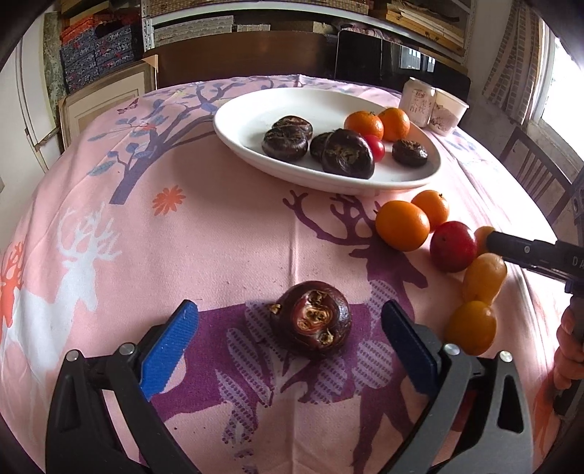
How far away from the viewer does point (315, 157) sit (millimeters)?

192

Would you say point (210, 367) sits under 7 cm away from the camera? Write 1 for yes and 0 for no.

0

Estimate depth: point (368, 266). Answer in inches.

5.7

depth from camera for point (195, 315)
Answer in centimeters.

10.7

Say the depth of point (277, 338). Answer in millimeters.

108

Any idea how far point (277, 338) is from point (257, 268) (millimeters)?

47

